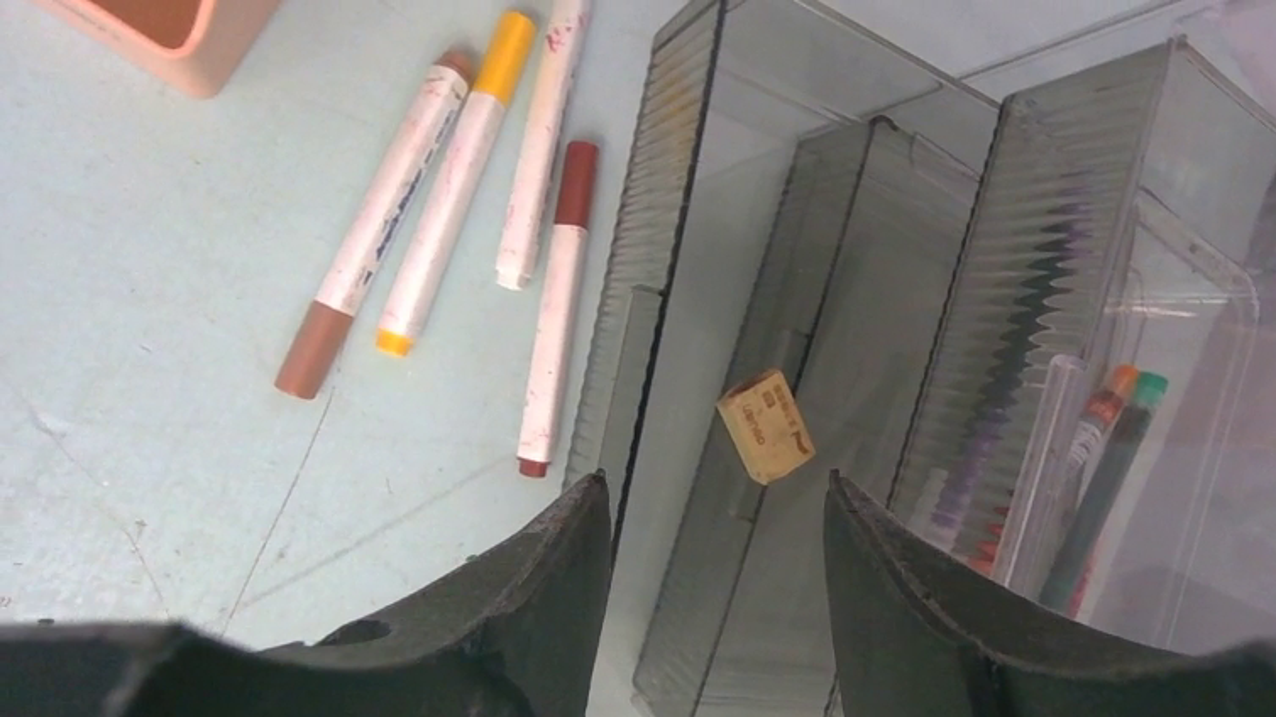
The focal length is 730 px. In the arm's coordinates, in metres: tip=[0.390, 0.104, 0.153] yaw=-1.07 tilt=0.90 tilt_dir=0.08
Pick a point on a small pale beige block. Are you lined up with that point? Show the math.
Small pale beige block: at (760, 413)
Spot straight below the gripper: (549, 419)
Error right in the picture ≈ 0.053 m
Error up in the picture ≈ 0.006 m
Picture right, in the arm's axes = (cos(yaw), sin(yaw)) = (cos(-1.07), sin(-1.07)) = (0.480, -0.877)
Picture up, in the arm's axes = (-sin(yaw), cos(yaw)) = (0.877, 0.480)
Move = error right * picture right + error up * picture up = 0.053 * (0.480, -0.877) + 0.006 * (0.877, 0.480) = (0.031, -0.044) m
New position = tip + move = (0.390, 0.104) + (0.031, -0.044) = (0.421, 0.060) m
Length of the move = sqrt(0.031^2 + (-0.044)^2) = 0.054 m
Lined up (within 0.02 m)? 0.054 >= 0.02, so no
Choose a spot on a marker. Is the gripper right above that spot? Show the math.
Marker: at (581, 161)
Spot straight below the gripper: (549, 419)
Error right in the picture ≈ 0.012 m
Error up in the picture ≈ 0.093 m
Picture right, in the arm's axes = (cos(yaw), sin(yaw)) = (cos(-1.07), sin(-1.07)) = (0.480, -0.877)
Picture up, in the arm's axes = (-sin(yaw), cos(yaw)) = (0.877, 0.480)
Move = error right * picture right + error up * picture up = 0.012 * (0.480, -0.877) + 0.093 * (0.877, 0.480) = (0.087, 0.034) m
New position = tip + move = (0.390, 0.104) + (0.087, 0.034) = (0.477, 0.138) m
Length of the move = sqrt(0.087^2 + 0.034^2) = 0.093 m
Lined up (within 0.02 m)? 0.093 >= 0.02, so no
